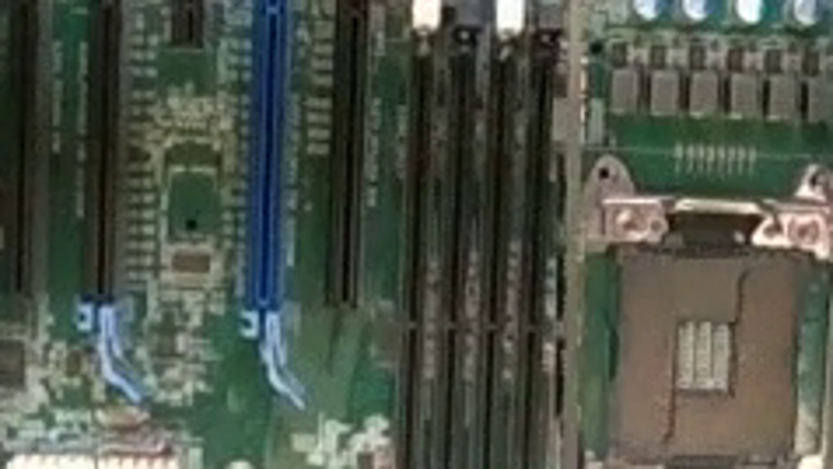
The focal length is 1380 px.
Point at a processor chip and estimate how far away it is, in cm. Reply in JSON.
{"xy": [708, 320], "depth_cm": 36.6}
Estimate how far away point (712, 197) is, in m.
0.363
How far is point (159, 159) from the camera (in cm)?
35.3
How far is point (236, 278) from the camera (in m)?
0.357
